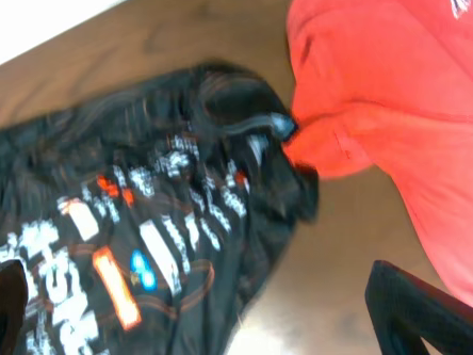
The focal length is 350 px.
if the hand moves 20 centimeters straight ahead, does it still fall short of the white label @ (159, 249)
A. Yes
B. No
A

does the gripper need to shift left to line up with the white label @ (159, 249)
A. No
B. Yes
B

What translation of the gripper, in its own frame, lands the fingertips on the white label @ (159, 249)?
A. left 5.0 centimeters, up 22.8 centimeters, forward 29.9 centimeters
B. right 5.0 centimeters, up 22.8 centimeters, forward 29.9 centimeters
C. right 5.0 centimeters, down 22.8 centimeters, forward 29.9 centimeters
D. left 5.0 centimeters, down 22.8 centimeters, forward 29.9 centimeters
D

